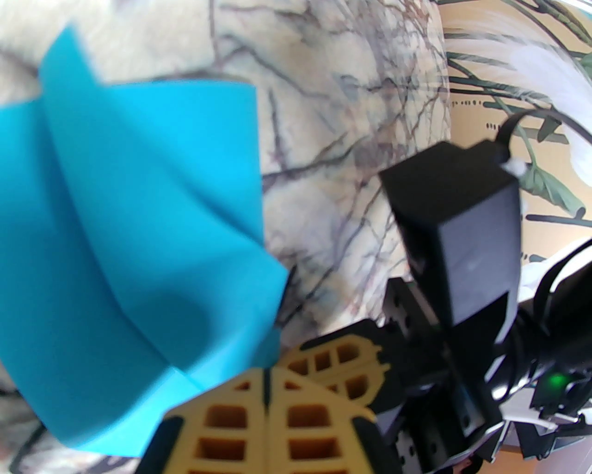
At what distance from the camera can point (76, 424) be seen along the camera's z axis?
0.208ft

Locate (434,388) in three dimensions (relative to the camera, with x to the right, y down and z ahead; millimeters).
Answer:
(67, 65, 97)

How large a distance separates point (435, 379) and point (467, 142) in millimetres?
606

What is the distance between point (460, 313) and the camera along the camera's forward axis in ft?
0.248

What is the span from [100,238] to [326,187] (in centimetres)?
10.9

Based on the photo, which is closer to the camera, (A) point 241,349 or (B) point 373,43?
(A) point 241,349

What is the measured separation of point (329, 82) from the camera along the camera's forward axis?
13.5 cm

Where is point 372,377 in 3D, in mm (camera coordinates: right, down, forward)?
(41, 59, 105)

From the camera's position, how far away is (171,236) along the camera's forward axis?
0.267 feet

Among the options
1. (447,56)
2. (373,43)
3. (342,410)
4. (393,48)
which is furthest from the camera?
(447,56)

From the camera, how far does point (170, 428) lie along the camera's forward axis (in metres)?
0.055

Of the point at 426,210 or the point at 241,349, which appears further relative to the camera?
the point at 241,349

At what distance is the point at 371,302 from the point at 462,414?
154 millimetres

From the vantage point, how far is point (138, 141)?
2.77 inches

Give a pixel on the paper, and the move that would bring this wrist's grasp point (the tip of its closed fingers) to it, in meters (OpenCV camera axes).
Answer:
(138, 208), offset (-0.027, -0.051, -0.019)

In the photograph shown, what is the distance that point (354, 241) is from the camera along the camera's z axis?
18.6 centimetres

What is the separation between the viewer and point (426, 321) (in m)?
0.121

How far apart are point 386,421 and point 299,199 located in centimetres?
9.9
